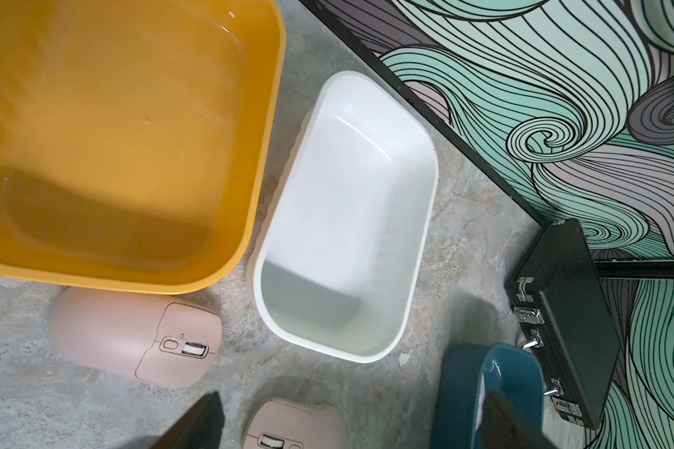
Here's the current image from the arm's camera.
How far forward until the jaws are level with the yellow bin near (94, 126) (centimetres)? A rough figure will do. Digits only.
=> 18
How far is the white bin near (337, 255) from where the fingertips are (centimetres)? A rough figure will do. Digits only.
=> 25
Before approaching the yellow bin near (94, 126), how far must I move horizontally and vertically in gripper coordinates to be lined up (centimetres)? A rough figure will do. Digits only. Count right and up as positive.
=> [-19, 5]
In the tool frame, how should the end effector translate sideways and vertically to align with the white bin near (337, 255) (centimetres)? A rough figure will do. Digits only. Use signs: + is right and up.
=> [-2, -10]
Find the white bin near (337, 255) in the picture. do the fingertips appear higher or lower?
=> lower
